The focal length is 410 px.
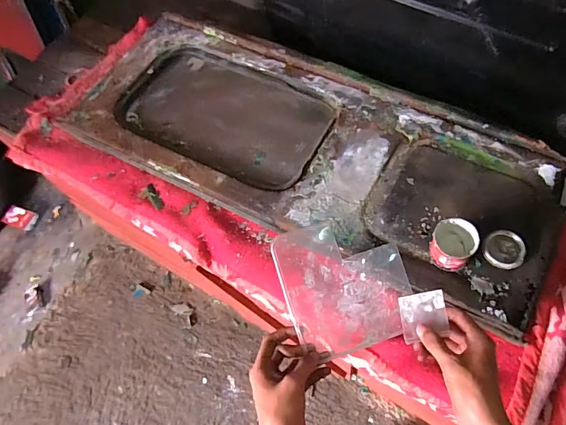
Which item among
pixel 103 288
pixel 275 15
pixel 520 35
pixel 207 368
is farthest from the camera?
pixel 103 288

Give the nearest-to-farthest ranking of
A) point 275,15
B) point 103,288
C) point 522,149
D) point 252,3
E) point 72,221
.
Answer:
point 522,149 → point 275,15 → point 252,3 → point 103,288 → point 72,221

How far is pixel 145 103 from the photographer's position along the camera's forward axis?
0.960m

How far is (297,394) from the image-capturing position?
1.469 ft

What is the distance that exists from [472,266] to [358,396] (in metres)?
0.778

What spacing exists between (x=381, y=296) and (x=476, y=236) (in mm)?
236

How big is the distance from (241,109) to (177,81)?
0.172 meters

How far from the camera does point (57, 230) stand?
1856mm

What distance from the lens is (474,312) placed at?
2.077 ft

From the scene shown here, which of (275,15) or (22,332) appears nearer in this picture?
(275,15)

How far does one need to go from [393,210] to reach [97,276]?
4.033 feet

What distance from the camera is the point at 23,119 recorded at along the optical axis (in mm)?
1074

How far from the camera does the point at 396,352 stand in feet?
2.199

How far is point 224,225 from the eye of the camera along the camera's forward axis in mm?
850

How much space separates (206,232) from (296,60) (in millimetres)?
426

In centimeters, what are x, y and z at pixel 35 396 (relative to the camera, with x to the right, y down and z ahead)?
(-77.5, 58.8, 144.3)

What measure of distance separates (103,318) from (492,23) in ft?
4.818

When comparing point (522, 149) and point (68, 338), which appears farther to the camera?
point (68, 338)

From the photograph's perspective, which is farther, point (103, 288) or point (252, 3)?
point (103, 288)

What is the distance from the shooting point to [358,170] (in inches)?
31.45

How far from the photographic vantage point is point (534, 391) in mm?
605

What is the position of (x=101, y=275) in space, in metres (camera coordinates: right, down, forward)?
(-0.637, 0.227, 1.595)

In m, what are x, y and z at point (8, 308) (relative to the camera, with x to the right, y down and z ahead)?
(-0.994, 0.355, 1.689)
